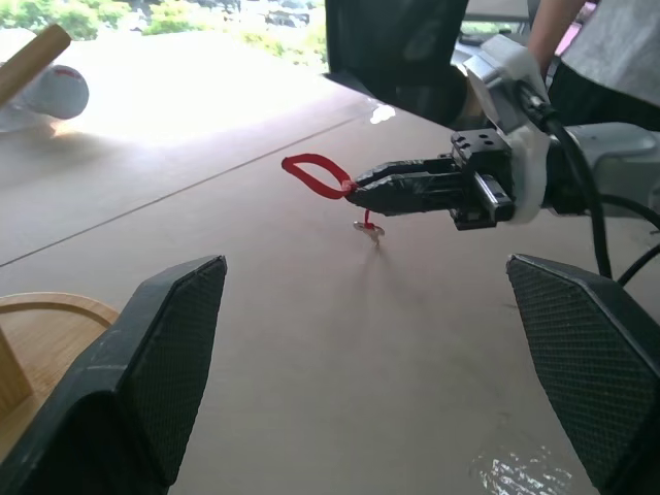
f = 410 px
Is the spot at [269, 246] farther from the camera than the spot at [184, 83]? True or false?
false
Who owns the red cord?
Can't tell from the photo.
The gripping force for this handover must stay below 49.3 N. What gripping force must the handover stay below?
The gripping force must stay below 49.3 N.
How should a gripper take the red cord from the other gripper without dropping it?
Close firmly on the red cord before the other gripper lets go.
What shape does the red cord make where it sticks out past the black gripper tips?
A pointed oval loop.
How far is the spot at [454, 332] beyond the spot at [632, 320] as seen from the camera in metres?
roughly 0.218 m
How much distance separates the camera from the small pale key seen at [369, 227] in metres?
roughly 0.366 m
